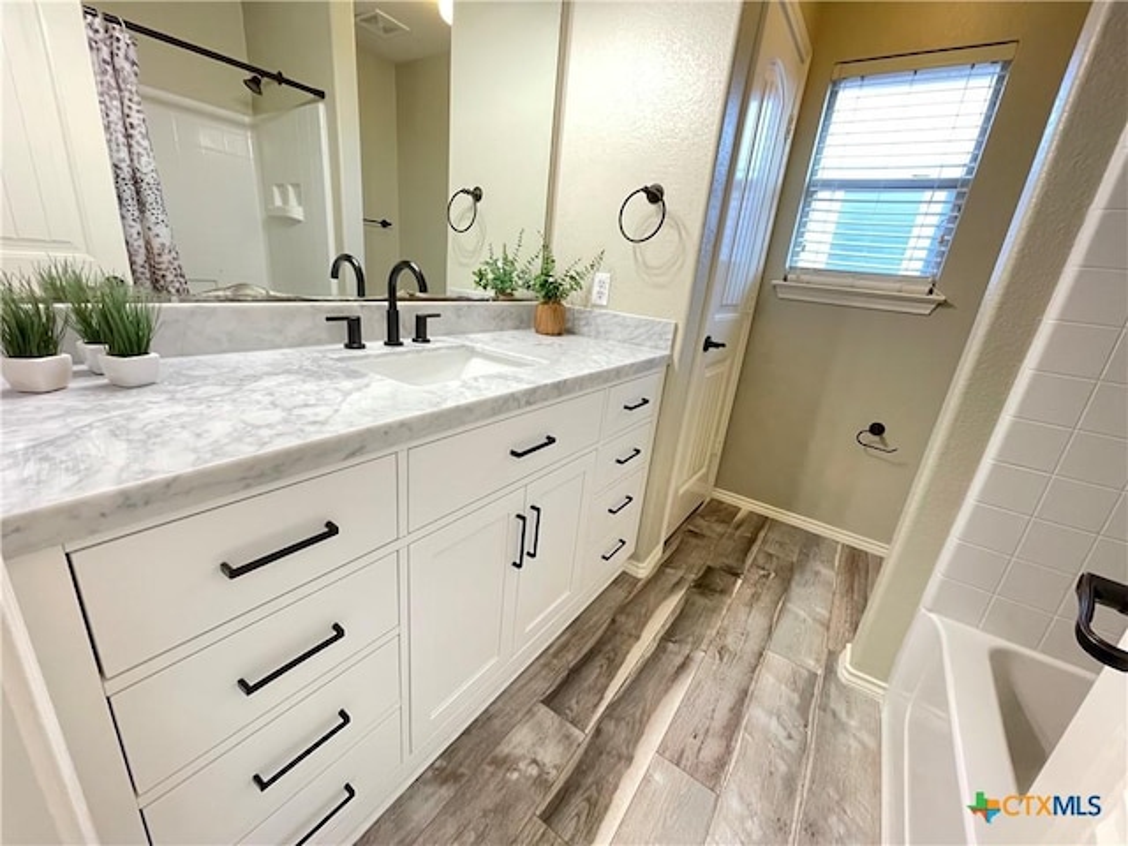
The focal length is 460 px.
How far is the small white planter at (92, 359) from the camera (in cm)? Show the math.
Edges: (94, 343), (94, 374)
True span ≈ 5.5 cm
Span in the image = 374 - 343 = 31 px
Distance = focal length * true span / span in the image = 460 * 5.5 / 31 = 81.6 cm
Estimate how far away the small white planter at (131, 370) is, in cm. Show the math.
Edges: (103, 371), (161, 370)
True span ≈ 9.7 cm
Span in the image = sqrt((161 - 103)^2 + (371 - 370)^2) = 58 px
Distance = focal length * true span / span in the image = 460 * 9.7 / 58 = 76.9 cm
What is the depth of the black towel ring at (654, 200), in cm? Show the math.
Edges: (643, 185), (642, 243)
True span ≈ 19.1 cm
Span in the image = sqrt((643 - 642)^2 + (243 - 185)^2) = 58 px
Distance = focal length * true span / span in the image = 460 * 19.1 / 58 = 151.5 cm
